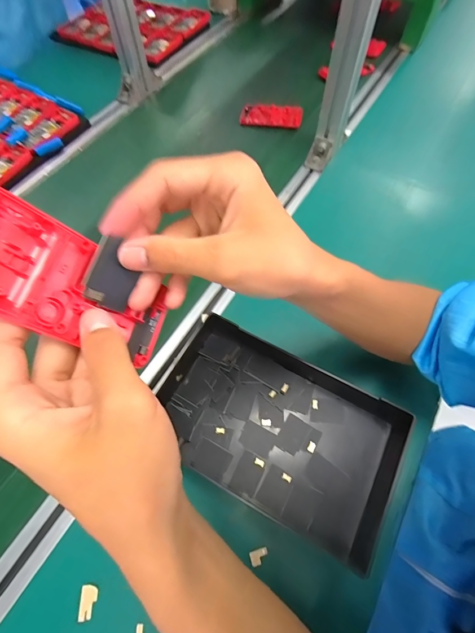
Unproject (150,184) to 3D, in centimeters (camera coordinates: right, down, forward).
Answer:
(-4.9, -7.4, 18.4)

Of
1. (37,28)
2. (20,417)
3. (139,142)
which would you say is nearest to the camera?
(20,417)

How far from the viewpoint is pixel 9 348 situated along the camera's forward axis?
16.8 cm

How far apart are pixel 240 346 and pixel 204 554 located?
246 mm

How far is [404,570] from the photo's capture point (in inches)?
14.18

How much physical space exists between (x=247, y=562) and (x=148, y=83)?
89.7 cm

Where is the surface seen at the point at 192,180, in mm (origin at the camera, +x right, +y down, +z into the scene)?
(-26, -78, 189)

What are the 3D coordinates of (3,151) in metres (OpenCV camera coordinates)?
(-0.438, -0.309, 0.613)

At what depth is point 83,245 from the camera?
0.196 metres

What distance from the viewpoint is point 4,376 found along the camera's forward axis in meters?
0.156

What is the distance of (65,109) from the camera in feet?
2.214

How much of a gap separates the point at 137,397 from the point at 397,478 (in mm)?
347

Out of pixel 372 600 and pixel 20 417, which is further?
pixel 372 600

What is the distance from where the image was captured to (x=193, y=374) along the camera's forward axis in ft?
1.335

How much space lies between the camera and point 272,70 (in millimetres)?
765

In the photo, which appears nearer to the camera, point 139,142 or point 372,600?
point 372,600

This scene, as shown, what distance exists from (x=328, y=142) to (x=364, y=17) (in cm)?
17.1

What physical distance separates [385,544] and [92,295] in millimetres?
377

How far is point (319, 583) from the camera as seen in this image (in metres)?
0.324

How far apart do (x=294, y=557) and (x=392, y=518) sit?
11.4cm

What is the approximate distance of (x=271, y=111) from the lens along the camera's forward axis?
26.66 inches

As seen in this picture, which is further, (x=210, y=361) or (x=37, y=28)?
(x=37, y=28)

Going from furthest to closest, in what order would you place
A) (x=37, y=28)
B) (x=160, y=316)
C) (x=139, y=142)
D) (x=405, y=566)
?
(x=37, y=28)
(x=139, y=142)
(x=405, y=566)
(x=160, y=316)
